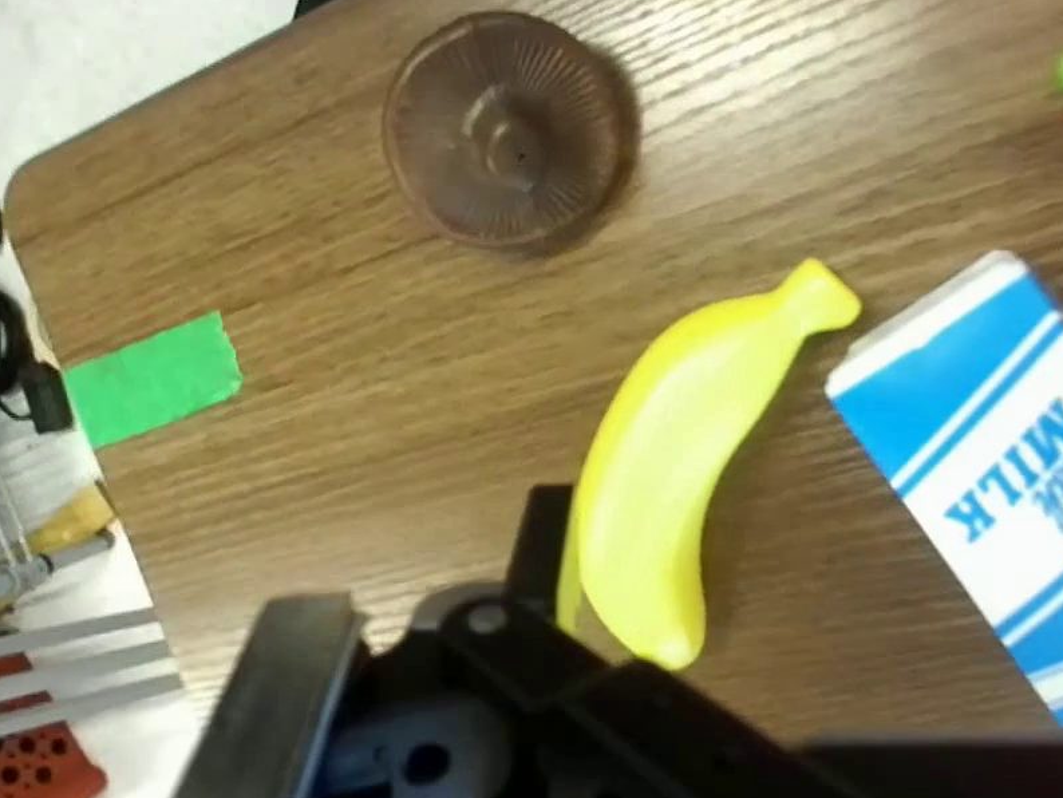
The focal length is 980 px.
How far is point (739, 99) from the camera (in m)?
0.215
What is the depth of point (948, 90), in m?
0.201
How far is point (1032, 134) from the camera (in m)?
0.198
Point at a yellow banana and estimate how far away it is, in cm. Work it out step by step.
Pixel: (674, 463)
Opposite edges: (608, 629), (765, 292)
Span in pixels = sqrt((765 - 608)^2 + (629 - 292)^2) = 372 px
Actual span ≈ 8.3 cm
Depth = focal length * actual span / span in pixels = 980 * 8.3 / 372 = 21.9 cm
